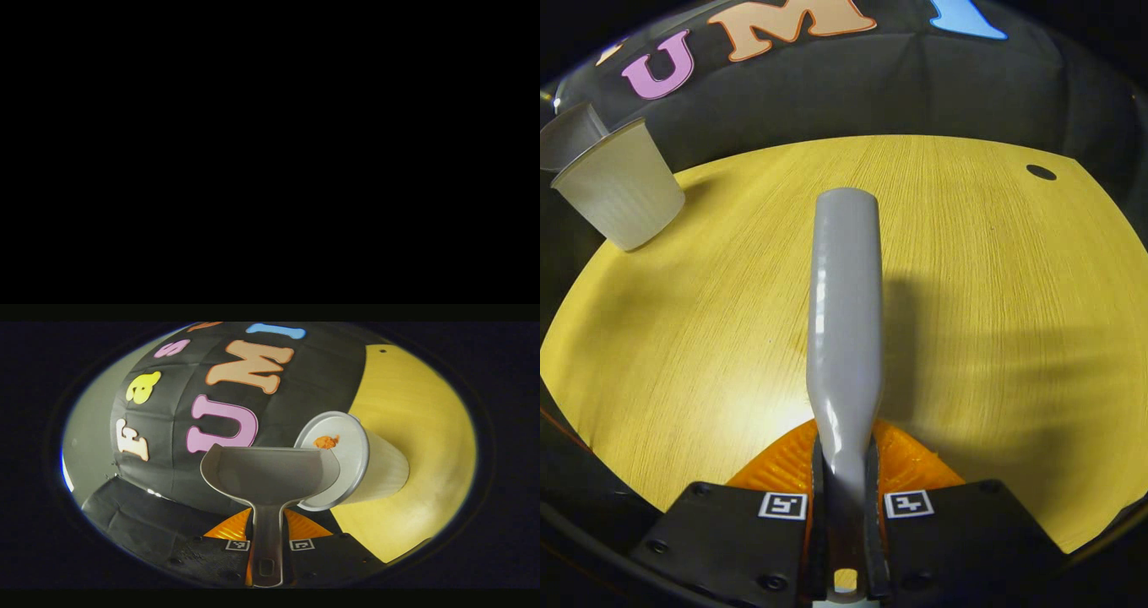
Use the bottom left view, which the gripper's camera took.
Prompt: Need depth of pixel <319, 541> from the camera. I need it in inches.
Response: Looks like 2.5 in.

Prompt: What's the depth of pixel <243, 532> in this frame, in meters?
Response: Roughly 0.083 m.

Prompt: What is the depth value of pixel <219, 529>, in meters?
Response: 0.084 m.

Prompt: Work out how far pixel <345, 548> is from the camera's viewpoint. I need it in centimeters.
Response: It's about 5.1 cm away.

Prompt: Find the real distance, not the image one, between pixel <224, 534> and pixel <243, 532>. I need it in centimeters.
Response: They're about 1.4 cm apart.

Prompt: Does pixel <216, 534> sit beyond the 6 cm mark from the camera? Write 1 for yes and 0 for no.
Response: 1

